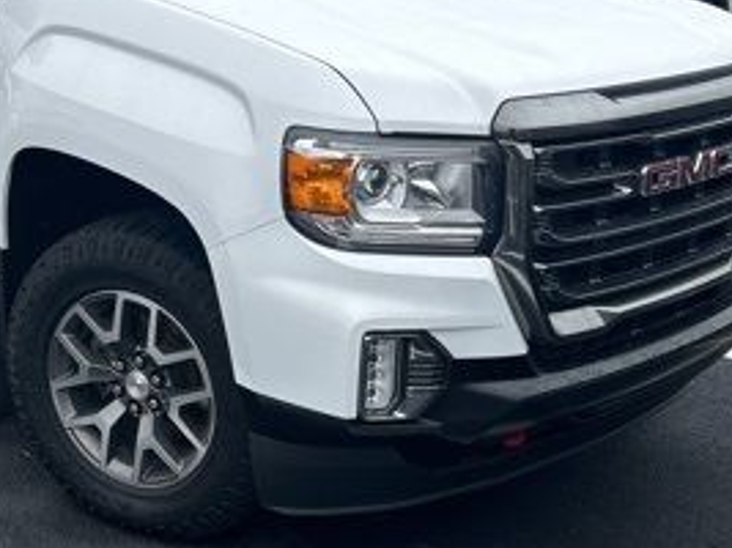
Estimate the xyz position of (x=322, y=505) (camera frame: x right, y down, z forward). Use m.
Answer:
(-0.11, 0.55, 3.29)

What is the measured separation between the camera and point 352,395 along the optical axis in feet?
10.1

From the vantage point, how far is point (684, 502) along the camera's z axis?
4211 mm

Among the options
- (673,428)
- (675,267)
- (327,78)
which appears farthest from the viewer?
(673,428)

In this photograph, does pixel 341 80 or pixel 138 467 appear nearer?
pixel 341 80

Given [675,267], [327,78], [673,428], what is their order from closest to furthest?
[327,78] → [675,267] → [673,428]

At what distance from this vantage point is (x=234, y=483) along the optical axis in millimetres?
3460

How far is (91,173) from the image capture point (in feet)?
12.1

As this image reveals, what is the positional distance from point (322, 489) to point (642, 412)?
94cm

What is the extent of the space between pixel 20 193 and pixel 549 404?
5.22ft

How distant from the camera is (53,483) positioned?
157 inches

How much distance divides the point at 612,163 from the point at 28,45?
5.22 feet

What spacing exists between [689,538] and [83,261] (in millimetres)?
1863

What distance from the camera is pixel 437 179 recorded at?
10.1 ft

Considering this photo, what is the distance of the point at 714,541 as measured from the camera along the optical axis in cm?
401

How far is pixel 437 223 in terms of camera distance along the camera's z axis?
3.09m

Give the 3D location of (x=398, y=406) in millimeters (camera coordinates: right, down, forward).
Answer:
(70, 297, 3130)

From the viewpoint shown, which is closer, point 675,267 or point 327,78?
point 327,78

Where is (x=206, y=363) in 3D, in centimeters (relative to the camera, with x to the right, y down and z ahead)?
(-39, 22, 335)

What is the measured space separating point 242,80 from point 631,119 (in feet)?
3.01

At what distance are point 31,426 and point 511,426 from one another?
4.75 feet

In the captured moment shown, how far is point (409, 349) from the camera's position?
3.10 meters
